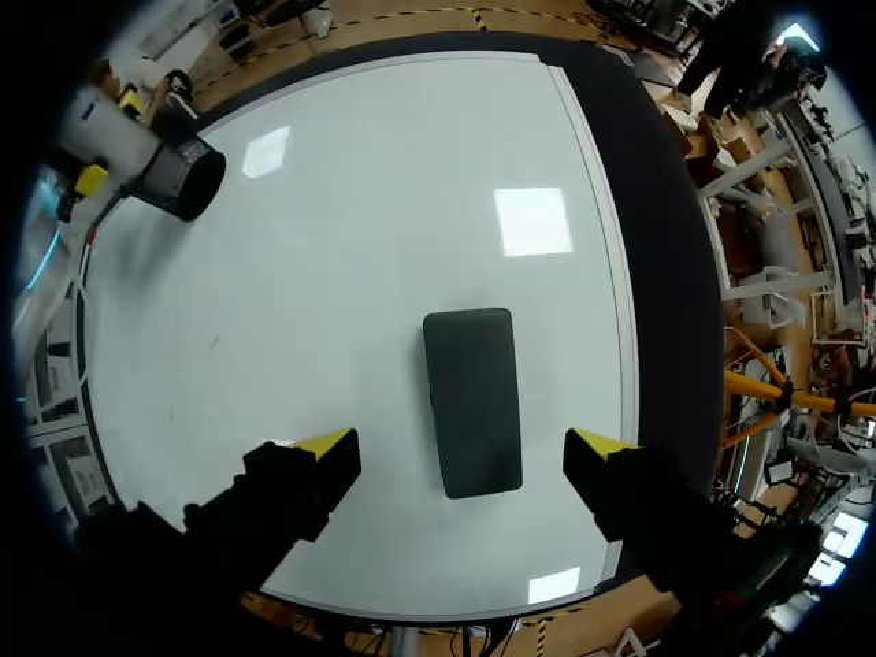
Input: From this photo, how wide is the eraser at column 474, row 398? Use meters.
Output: 0.046 meters
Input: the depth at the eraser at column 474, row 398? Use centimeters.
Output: 14.8 centimeters
